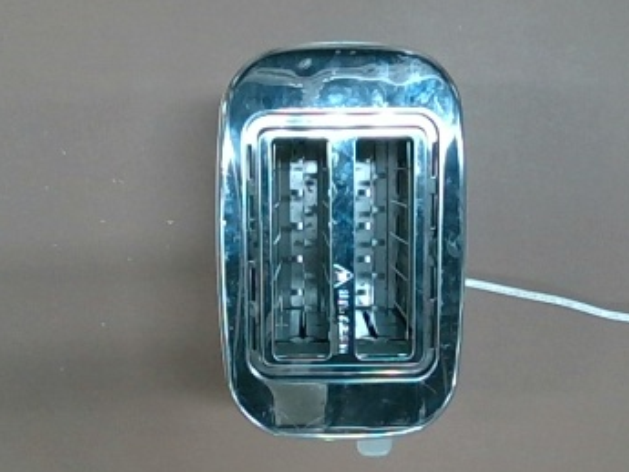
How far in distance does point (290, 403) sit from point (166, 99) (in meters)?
0.293

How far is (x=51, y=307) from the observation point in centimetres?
61.9

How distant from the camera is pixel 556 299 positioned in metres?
0.621

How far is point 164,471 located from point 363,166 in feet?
1.186

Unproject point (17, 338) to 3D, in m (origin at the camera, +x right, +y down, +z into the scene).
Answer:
(-0.265, 0.091, 0.622)

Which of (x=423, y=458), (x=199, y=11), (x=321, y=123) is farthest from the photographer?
(x=423, y=458)

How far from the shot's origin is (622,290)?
622 mm

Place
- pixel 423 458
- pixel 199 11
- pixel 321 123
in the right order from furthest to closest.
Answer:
1. pixel 423 458
2. pixel 199 11
3. pixel 321 123

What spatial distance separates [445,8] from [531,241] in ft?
0.698

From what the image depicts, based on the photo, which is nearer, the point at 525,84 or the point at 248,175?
the point at 248,175

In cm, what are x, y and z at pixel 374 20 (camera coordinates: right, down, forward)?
(5.1, -18.1, 59.7)

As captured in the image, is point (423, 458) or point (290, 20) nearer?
point (290, 20)

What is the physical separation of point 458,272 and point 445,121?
3.74 inches

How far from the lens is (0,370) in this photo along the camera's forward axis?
0.624 metres

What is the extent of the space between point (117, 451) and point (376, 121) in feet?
1.306

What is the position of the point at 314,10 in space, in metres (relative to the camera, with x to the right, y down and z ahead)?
(0.000, -0.190, 0.596)

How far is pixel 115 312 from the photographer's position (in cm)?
62.0

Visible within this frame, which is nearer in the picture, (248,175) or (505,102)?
(248,175)

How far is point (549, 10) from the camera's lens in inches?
23.53

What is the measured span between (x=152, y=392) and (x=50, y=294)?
12.5 cm

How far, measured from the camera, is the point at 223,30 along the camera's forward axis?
1.960 ft

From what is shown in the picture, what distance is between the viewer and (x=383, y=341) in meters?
0.461

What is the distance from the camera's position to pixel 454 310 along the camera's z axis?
17.72 inches
